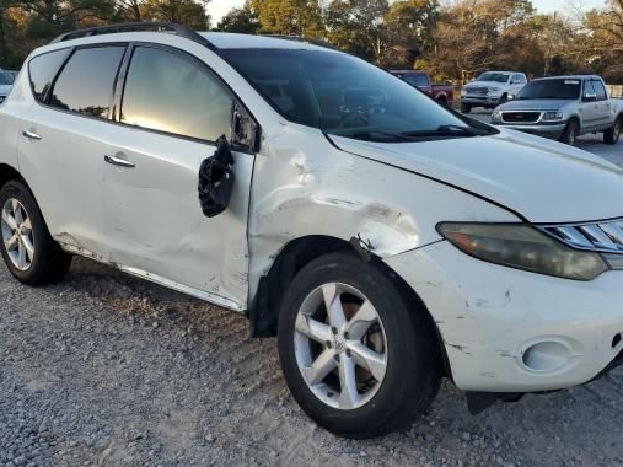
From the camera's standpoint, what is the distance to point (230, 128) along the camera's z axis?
3046 millimetres

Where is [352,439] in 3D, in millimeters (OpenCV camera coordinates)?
(170, 861, 2641)

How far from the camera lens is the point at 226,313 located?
403cm

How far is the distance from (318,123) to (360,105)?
459 millimetres

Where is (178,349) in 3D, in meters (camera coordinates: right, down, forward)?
(-0.74, 0.65, 3.55)

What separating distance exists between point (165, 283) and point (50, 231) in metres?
1.19

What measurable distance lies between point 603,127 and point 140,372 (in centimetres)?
1489

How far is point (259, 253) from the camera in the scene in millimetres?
2871

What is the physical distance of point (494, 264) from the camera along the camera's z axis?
2.24 meters

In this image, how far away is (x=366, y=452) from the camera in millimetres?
2595

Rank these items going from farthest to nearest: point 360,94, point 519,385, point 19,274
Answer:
point 19,274 > point 360,94 > point 519,385

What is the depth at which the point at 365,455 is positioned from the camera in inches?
102

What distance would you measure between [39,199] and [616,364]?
11.4 ft

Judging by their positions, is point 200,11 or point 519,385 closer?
point 519,385

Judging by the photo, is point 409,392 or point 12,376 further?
point 12,376

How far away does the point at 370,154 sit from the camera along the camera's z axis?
2.61 meters

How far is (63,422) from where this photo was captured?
9.27 feet

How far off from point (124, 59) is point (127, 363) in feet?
5.61

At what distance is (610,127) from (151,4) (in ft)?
114

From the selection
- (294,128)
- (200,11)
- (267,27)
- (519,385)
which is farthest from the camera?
(267,27)

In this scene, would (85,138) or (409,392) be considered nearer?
(409,392)

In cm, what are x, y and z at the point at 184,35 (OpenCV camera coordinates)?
(-68, -106, 347)

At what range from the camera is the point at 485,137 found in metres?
3.32
